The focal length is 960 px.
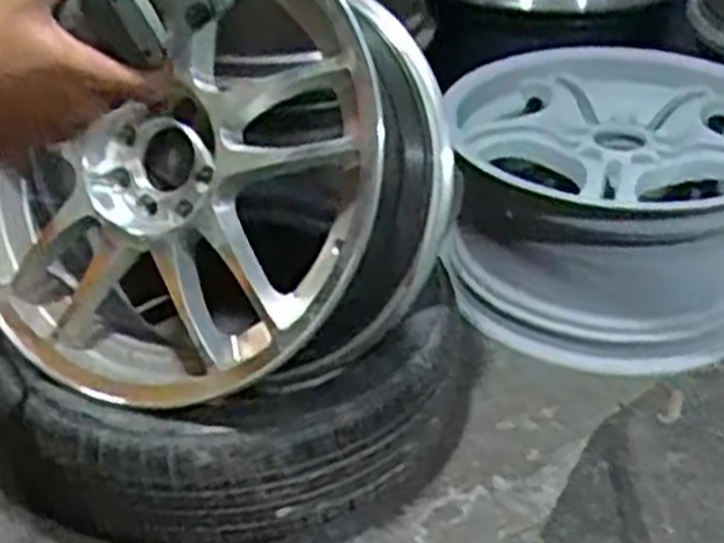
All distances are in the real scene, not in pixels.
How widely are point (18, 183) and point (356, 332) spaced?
36.3cm

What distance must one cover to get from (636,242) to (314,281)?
451 mm

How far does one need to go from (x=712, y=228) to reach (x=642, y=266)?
0.303ft

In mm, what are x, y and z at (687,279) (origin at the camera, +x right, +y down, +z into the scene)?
(398, 9, 1157)

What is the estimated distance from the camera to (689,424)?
3.508 feet

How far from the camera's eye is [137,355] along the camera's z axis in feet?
3.101

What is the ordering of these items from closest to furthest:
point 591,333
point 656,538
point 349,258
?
point 349,258 < point 656,538 < point 591,333

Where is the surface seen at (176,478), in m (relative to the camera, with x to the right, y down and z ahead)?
(-0.170, 0.190, 0.891)

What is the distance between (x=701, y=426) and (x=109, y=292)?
2.162ft

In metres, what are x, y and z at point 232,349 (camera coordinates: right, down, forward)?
(-0.121, 0.073, 0.906)

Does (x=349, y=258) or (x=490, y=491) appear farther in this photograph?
(x=490, y=491)

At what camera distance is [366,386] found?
947 millimetres

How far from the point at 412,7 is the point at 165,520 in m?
0.859

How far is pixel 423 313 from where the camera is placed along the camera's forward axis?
1.030 m

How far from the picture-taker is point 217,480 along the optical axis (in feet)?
2.912

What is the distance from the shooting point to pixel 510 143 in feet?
3.986

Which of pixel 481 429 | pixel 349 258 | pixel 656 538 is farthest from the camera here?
pixel 481 429

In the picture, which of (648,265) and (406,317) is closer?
(406,317)

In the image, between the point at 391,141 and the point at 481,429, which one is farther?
the point at 481,429

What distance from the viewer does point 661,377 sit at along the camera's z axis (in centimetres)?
114.8

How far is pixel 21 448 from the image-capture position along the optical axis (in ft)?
2.976

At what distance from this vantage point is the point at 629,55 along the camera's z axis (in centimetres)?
136.3

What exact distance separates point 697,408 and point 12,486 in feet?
2.437
